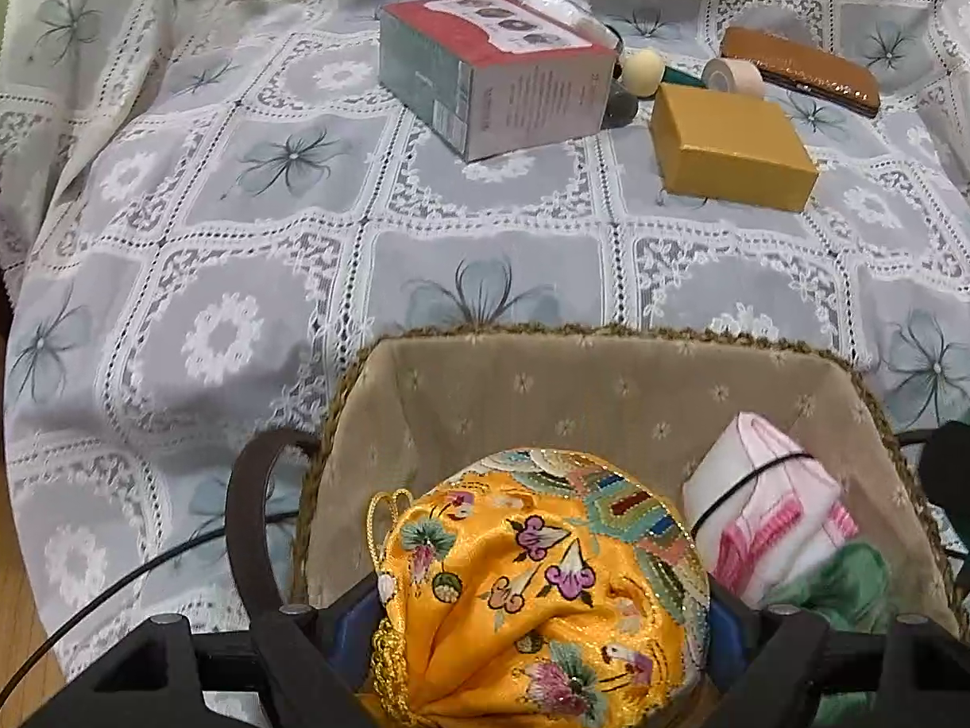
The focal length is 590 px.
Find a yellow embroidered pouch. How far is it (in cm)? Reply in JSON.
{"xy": [544, 591], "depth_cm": 10.4}
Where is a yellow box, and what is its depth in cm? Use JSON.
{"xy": [720, 143], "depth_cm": 29.1}
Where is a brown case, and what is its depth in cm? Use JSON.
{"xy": [800, 67], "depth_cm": 41.7}
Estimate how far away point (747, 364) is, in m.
0.26
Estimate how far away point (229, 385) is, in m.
0.24
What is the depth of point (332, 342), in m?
0.24
